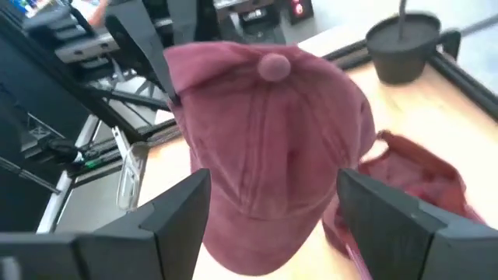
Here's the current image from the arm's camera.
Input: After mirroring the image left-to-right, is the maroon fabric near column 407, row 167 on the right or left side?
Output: Left
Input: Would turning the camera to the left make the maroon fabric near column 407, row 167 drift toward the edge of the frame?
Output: Yes
